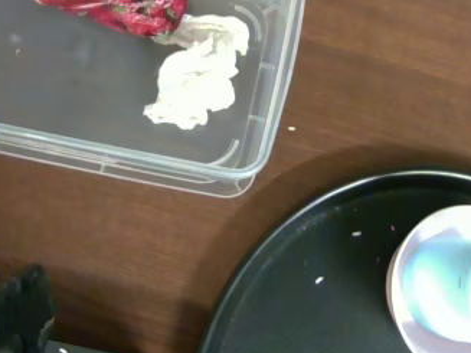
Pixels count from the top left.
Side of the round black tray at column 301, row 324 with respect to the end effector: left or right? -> right
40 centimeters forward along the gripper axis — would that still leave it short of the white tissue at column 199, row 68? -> no
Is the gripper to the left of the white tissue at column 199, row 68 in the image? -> no
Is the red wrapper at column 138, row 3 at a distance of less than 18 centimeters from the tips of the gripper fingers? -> no
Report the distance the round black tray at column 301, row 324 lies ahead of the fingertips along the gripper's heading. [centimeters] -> 17.4 centimeters
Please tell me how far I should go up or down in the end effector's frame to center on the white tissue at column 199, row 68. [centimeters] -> down: 5.0 centimeters
